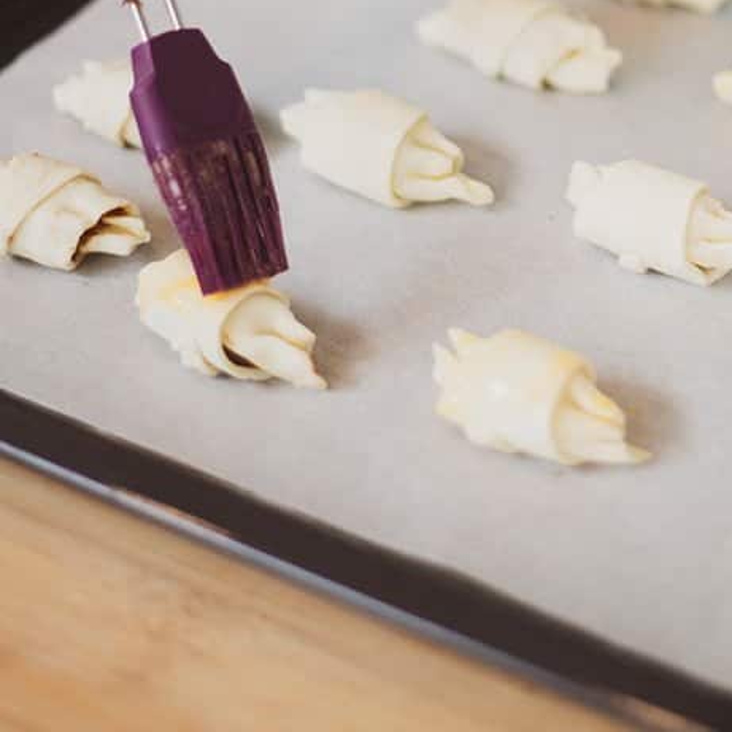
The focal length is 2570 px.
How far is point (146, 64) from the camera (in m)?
0.71
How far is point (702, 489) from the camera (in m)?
0.69
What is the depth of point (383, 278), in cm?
76.5
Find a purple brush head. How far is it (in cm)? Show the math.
Location: (208, 161)
Endpoints: (164, 34), (250, 281)
Apparent size = √((250 - 164)² + (281 - 34)²) = 262 px
Physical size ≈ 7.2 cm
Distance from the camera = focal length × physical size / apparent size = 2570 × 7.2 / 262 = 70.6 cm
